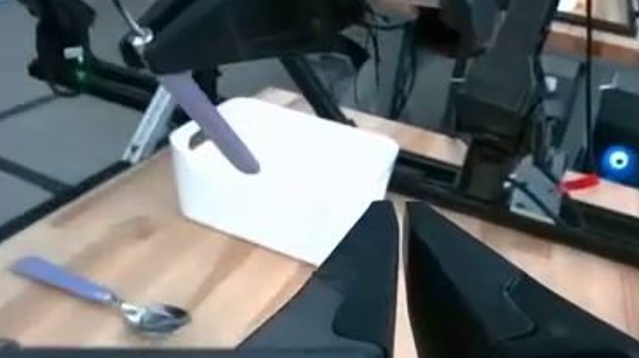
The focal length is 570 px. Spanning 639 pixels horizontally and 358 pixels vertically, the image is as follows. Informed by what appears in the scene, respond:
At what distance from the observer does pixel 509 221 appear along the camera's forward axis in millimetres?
612

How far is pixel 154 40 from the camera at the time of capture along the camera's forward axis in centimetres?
20.9

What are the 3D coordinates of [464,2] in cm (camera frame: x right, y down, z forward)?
(5.2, -6.3, 19.5)

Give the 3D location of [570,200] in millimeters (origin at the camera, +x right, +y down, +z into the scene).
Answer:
(286, 25, 632)

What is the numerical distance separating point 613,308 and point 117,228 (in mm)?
472

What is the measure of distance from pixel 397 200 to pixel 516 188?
132 mm

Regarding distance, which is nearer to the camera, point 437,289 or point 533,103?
point 437,289

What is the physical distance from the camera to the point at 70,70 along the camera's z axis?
78.4 cm

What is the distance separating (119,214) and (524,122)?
41.2cm

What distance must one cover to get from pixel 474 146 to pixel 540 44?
12.6 centimetres

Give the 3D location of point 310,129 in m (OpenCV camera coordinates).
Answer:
(-0.008, -0.054, 0.607)

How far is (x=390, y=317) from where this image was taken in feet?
0.22

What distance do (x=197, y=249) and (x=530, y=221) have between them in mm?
346

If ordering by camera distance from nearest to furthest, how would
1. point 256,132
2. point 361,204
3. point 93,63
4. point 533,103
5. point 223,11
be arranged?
point 223,11, point 361,204, point 533,103, point 256,132, point 93,63

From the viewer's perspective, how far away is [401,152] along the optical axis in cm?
71.7

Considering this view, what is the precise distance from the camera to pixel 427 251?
0.283ft

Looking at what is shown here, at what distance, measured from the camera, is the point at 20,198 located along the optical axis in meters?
2.00

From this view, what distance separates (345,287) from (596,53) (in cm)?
154.5

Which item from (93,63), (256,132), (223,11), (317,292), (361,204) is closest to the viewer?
(317,292)

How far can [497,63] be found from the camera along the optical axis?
54.3 centimetres

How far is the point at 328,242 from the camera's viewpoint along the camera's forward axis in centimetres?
50.3

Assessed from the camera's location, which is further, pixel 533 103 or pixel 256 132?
pixel 256 132

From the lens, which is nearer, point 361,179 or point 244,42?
point 244,42
